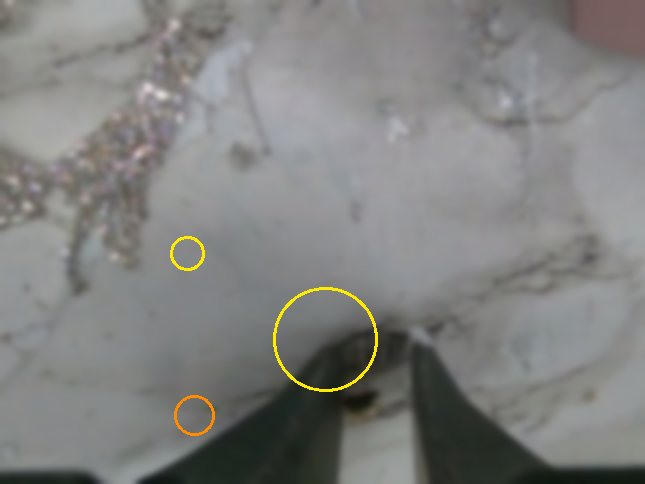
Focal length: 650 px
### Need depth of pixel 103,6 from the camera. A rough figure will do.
That's 5in.

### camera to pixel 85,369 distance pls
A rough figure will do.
6in, roughly.

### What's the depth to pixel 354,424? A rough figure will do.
Approximately 6in.

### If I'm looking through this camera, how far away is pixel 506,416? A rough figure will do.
Pixel 506,416 sits about 7in away.

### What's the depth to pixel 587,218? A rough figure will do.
It's 6in away.

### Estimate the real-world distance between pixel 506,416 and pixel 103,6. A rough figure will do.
About 5in apart.

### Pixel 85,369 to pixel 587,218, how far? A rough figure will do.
That's roughly 5in.

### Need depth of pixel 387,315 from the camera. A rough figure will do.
Close to 6in.

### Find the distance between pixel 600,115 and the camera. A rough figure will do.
Roughly 5in.

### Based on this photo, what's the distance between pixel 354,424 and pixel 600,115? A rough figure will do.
4in or so.

